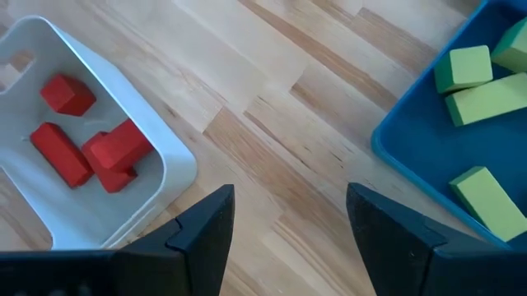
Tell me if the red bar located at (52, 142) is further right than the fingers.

No.

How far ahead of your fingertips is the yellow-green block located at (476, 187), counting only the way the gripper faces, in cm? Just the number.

10.7

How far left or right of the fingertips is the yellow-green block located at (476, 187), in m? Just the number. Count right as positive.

0.170

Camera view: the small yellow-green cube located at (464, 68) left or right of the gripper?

right

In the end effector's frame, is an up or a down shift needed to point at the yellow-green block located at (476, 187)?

down

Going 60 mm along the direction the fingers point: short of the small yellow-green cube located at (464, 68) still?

Yes.

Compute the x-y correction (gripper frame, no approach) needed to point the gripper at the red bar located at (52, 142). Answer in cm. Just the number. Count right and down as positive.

(-24.6, 3.8)

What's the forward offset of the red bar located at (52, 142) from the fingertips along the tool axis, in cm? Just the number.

17.4

